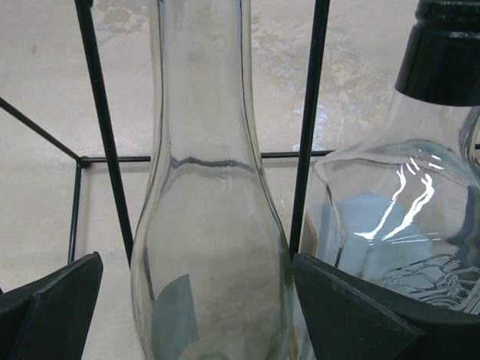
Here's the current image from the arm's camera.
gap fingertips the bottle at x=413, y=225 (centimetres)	8.5
